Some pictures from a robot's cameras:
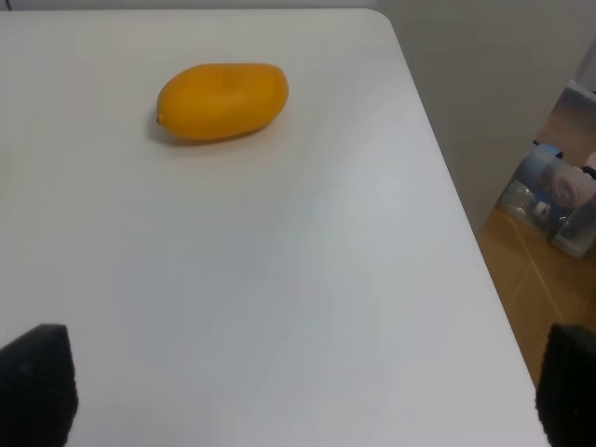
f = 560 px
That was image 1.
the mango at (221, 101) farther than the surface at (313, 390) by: 115 millimetres
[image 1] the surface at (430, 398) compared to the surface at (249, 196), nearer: The surface at (430, 398)
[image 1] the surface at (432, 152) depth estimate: 497 millimetres
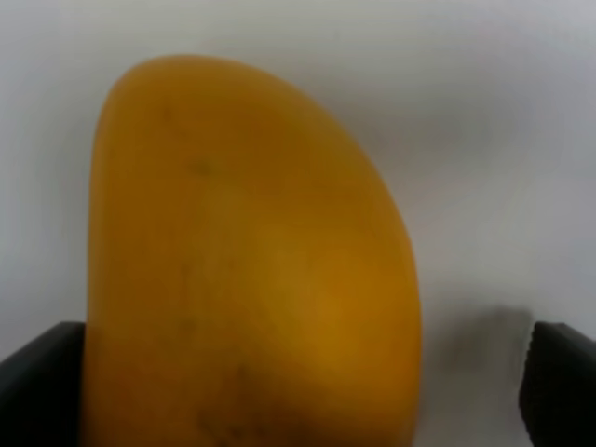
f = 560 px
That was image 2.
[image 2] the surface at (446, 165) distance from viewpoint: 121 millimetres
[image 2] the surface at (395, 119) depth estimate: 120 millimetres
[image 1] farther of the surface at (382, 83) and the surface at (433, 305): The surface at (382, 83)
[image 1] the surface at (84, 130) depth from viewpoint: 504 millimetres
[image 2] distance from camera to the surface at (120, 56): 129 millimetres
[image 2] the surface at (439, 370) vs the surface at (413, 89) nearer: The surface at (413, 89)
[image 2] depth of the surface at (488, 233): 123 millimetres
